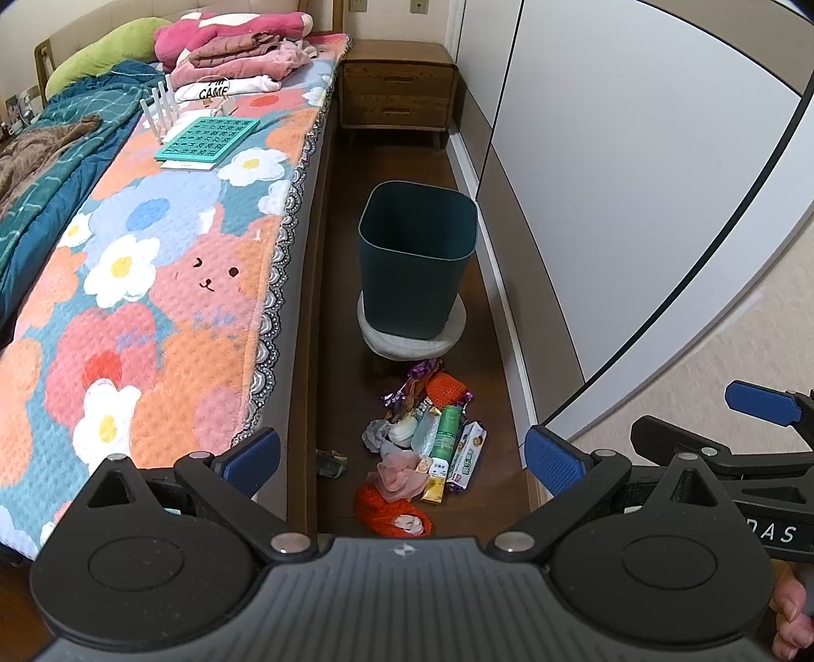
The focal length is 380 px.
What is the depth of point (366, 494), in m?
0.80
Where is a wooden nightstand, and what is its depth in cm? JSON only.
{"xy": [397, 87], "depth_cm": 133.5}
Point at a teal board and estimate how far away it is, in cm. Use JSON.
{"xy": [209, 138], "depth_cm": 76.3}
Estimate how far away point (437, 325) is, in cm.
85.1
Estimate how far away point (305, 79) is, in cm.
102.3
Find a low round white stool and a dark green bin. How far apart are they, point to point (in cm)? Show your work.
Low round white stool: at (412, 345), depth ≈ 88.2 cm
Dark green bin: at (417, 260), depth ≈ 65.4 cm
Difference across the image ≈ 15.2 cm
Depth difference = 88.2 - 65.4 = 22.8 cm
Total distance = sqrt(difference across the image^2 + depth difference^2) = sqrt(15.2^2 + 22.8^2) = 27.4 cm
